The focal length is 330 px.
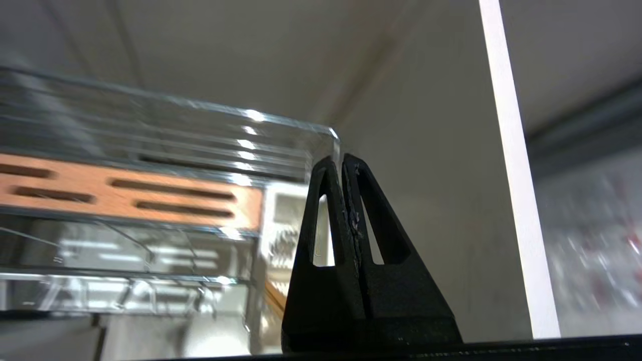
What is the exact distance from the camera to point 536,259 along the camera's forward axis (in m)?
0.155

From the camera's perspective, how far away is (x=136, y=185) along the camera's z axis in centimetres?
31.9

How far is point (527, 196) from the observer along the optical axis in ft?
0.542

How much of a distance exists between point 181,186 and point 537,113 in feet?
1.905

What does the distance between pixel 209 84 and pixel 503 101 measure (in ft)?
1.382

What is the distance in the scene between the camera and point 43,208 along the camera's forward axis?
0.292 metres

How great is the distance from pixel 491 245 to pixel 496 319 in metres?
0.036

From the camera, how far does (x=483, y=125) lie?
18.8cm

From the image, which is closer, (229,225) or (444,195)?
(444,195)

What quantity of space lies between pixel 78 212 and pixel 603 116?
0.707 meters

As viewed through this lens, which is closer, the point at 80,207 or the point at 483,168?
the point at 483,168

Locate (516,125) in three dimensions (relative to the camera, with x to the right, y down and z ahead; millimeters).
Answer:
(109, -33, 179)

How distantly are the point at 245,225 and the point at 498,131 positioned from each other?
0.812ft

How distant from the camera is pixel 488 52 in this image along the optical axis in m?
0.191

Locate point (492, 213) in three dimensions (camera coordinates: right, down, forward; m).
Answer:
(0.092, 0.015, 0.172)

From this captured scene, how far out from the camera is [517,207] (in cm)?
16.1

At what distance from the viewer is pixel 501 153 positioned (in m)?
0.171

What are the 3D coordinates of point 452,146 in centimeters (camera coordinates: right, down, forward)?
(8.6, -2.6, 21.1)

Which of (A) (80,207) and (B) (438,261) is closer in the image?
(B) (438,261)

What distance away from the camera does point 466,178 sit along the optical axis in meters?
0.193

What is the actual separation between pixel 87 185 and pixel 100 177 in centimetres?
1.3
